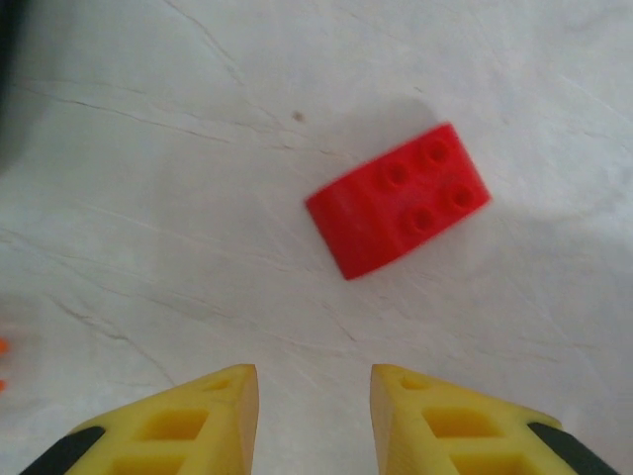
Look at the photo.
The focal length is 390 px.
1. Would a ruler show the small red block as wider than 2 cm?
yes
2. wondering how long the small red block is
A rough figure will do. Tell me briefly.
I'd put the small red block at 6 cm.
